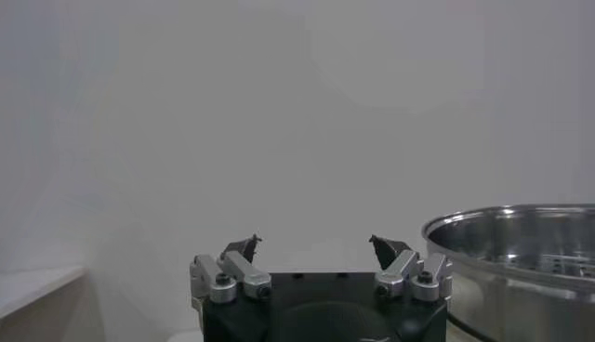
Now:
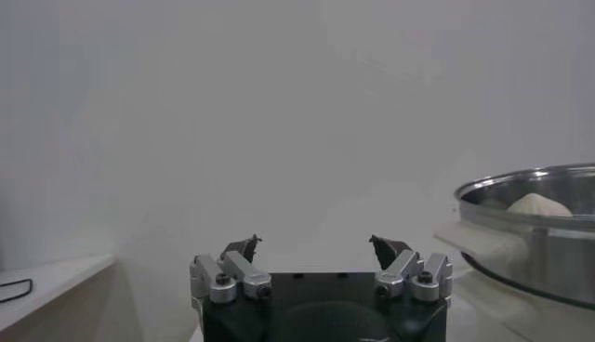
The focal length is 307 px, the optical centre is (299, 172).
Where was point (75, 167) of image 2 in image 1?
[49, 176]
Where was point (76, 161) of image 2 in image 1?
[51, 169]
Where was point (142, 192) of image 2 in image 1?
[117, 205]
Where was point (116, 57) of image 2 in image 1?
[99, 67]
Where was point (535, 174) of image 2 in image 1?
[503, 211]
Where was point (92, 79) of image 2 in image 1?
[73, 88]
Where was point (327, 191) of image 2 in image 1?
[305, 213]
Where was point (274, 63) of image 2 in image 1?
[258, 83]
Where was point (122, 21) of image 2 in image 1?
[107, 32]
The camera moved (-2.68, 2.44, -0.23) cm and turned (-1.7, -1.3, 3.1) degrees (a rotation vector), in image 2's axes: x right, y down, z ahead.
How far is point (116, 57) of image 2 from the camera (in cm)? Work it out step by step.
Match in image 1: (99, 67)
Lens distortion: small
Without the rotation = (99, 67) rotated by (1.7, 1.3, -3.1) degrees = (101, 69)
Parallax in x = 101 - 116 = -15 px
Pixels from centre = 101 - 299 = -198 px
Depth = (focal length · move right - pixels from centre · move ahead) / parallax = (307 · (-2.68) - (-198) · (-0.23)) / (-15) = (-822.76 - 45.54) / (-15) = -868.3 / (-15) = 57.9 cm
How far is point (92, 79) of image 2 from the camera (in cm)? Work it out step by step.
Match in image 1: (73, 88)
Lens distortion: small
Without the rotation = (73, 88) rotated by (1.7, 1.3, -3.1) degrees = (77, 92)
Parallax in x = 77 - 92 = -15 px
Pixels from centre = 77 - 299 = -222 px
Depth = (focal length · move right - pixels from centre · move ahead) / parallax = (307 · (-2.68) - (-222) · (-0.23)) / (-15) = (-822.76 - 51.06) / (-15) = -873.82 / (-15) = 58.3 cm
